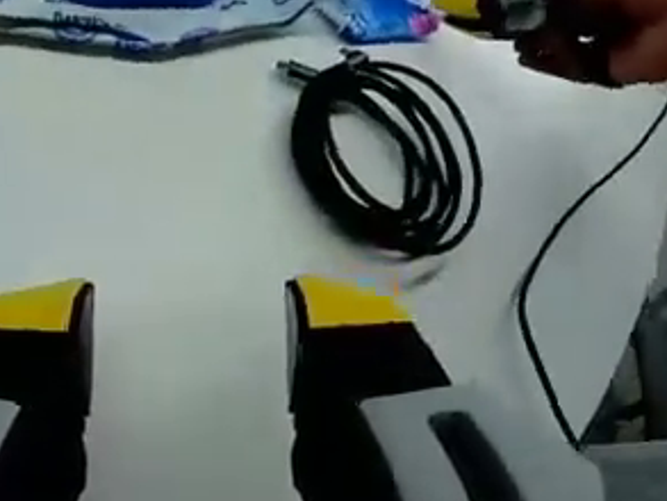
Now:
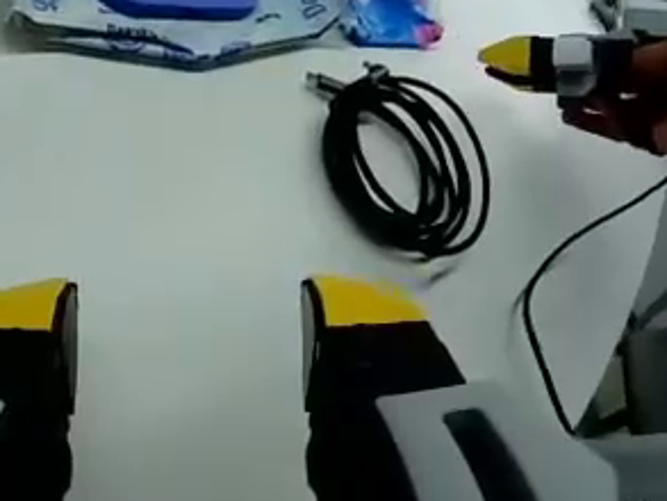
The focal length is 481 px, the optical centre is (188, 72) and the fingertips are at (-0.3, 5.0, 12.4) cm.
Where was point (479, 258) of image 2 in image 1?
[469, 253]
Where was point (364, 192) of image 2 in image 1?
[337, 186]
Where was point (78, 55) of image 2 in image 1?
[27, 47]
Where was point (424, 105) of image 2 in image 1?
[408, 92]
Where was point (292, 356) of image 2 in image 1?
[276, 357]
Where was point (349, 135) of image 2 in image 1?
[320, 125]
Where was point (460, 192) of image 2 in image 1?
[450, 184]
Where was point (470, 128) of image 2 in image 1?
[459, 116]
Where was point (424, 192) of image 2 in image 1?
[409, 185]
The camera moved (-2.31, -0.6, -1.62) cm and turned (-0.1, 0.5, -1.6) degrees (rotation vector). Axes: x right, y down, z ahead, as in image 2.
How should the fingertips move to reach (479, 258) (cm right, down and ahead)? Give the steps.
Same point in image 1: (469, 253)
Lens distortion: too large to triangulate
Estimated depth ≈ 23.1 cm
Right of the camera ≈ 17.1 cm
Down from the camera ≈ 11.0 cm
From the fingertips = (right, down, depth) − fingertips = (17.1, 11.0, 23.1) − (-0.3, 5.0, 12.4) = (17.4, 6.0, 10.7) cm
Would the fingertips close on that exact spot? no
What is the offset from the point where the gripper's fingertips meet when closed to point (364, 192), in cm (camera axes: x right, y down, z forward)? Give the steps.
Same point in image 1: (337, 186)
Lens distortion: too large to triangulate
Estimated depth ≈ 21.7 cm
Right of the camera ≈ 8.5 cm
Down from the camera ≈ 5.8 cm
From the fingertips = (right, down, depth) − fingertips = (8.5, 5.8, 21.7) − (-0.3, 5.0, 12.4) = (8.8, 0.8, 9.3) cm
Would the fingertips close on that exact spot? no
